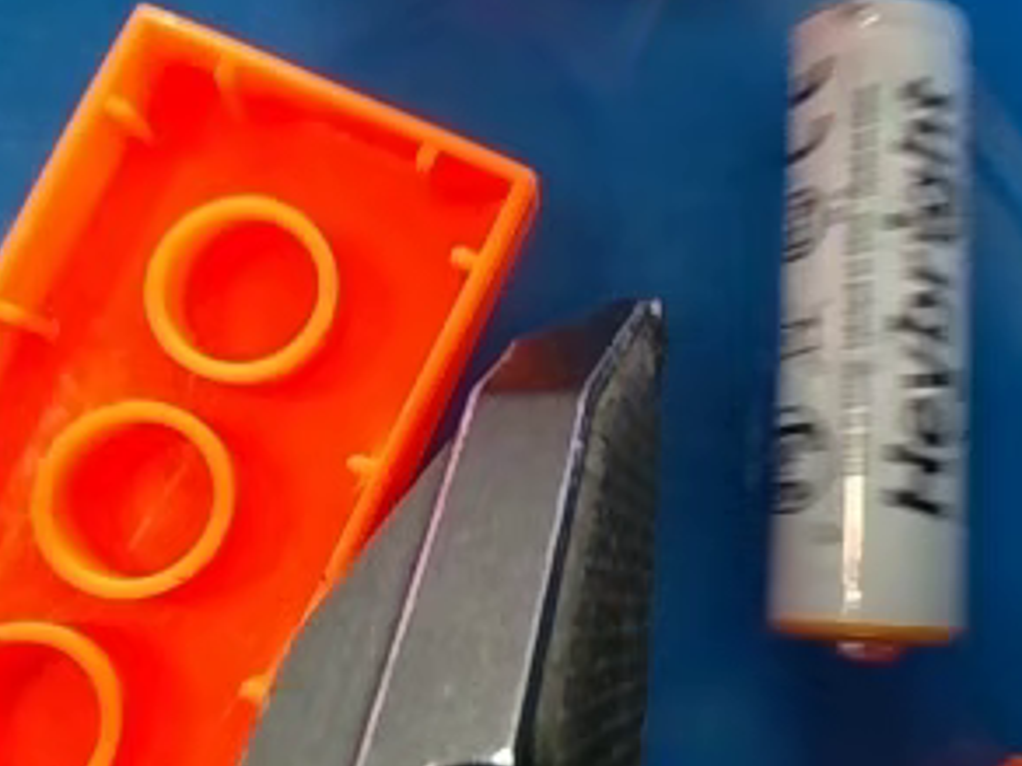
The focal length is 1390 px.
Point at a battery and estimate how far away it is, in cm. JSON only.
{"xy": [869, 428], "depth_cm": 10.3}
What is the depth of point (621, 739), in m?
0.08
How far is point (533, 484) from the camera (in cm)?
7.3
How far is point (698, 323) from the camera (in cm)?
11.7
